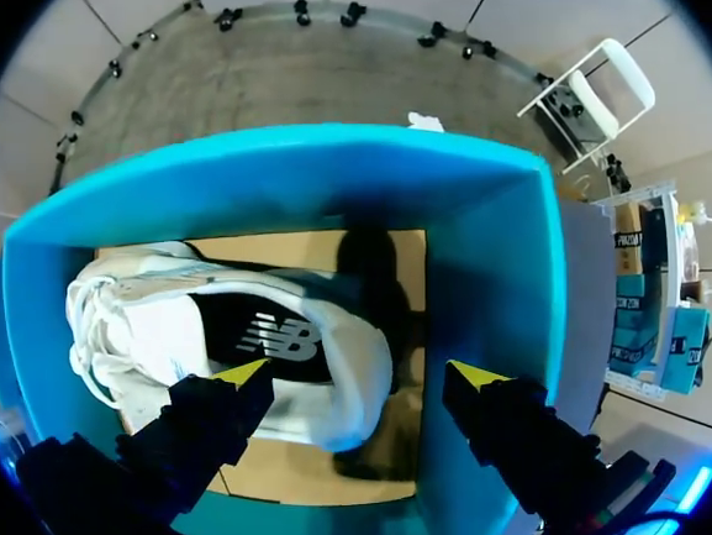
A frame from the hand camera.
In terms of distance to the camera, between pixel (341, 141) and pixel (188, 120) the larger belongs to pixel (188, 120).
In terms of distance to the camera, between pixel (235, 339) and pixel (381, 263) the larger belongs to pixel (381, 263).
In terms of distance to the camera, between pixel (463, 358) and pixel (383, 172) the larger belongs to pixel (463, 358).
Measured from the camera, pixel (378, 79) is 101.1cm away.
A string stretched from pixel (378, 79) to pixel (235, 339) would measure 129.2cm.
